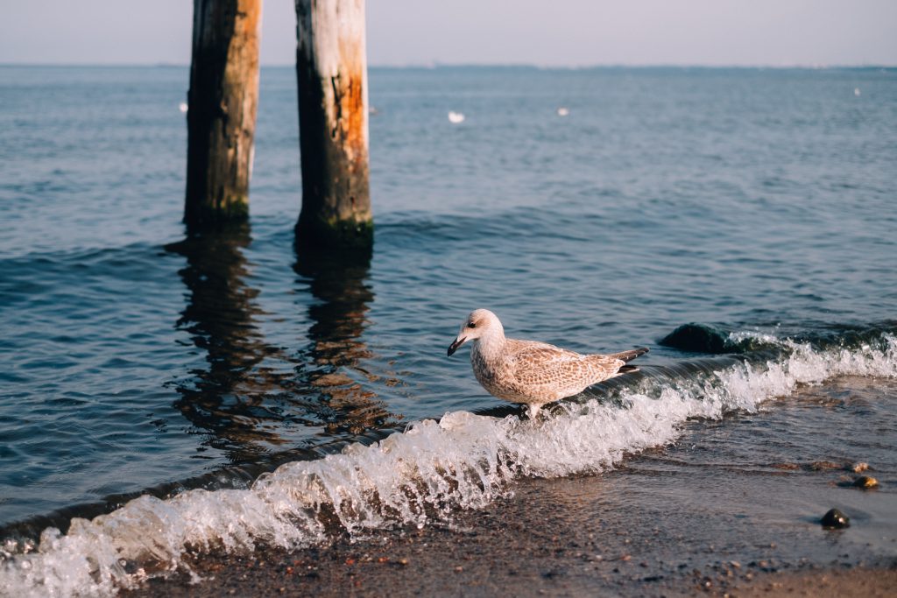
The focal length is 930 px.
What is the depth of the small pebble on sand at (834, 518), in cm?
528.9
